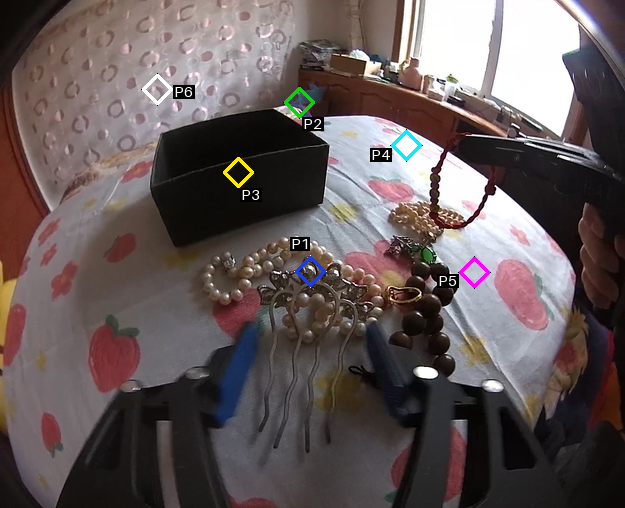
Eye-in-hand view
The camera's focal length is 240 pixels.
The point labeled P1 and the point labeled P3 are 3 inches apart.
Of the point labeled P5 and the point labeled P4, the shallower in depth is the point labeled P5.
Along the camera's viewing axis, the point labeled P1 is 5 inches out.
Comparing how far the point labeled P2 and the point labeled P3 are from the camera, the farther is the point labeled P2.
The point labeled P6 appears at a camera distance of 45 inches.
